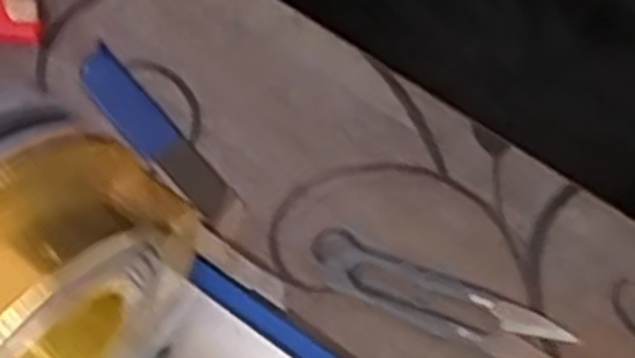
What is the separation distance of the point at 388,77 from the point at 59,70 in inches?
5.63

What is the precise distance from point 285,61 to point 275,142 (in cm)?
3.7

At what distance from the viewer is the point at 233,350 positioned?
36.8 centimetres

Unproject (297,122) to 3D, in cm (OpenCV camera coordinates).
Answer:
(-0.9, -2.4, 40.5)

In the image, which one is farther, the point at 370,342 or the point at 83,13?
the point at 83,13

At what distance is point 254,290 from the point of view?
38.0 centimetres

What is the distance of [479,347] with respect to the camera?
1.233 ft

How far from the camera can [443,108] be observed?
0.401 m

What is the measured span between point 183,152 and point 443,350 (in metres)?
0.138

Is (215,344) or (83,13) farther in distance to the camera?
(83,13)

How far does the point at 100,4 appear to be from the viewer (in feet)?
1.391

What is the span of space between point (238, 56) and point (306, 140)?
0.049 meters

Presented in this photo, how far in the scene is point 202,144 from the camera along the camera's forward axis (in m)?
0.404

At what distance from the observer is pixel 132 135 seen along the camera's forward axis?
1.336 ft

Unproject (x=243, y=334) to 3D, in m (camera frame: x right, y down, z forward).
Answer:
(-0.029, 0.061, 0.370)

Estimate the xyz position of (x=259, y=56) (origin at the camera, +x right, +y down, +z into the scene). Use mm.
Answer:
(-25, -54, 413)

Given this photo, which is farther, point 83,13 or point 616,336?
point 83,13

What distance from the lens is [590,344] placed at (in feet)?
1.224

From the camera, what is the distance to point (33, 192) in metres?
0.230

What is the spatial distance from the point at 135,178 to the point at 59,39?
184mm

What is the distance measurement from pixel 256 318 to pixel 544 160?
13.8cm
